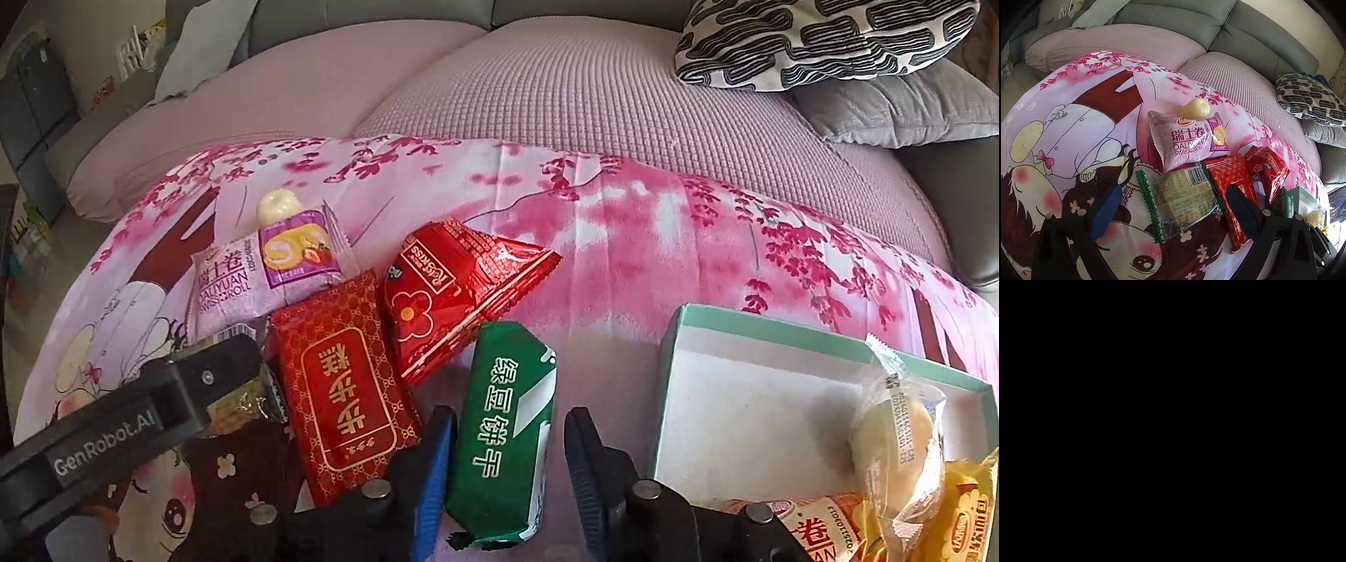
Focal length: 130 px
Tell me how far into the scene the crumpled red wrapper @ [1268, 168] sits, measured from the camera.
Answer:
~13.0 centimeters.
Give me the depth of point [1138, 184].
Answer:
~11.9 centimeters.
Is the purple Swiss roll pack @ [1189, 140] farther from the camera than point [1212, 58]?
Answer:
No.
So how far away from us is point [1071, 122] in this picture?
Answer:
~11.7 centimeters.
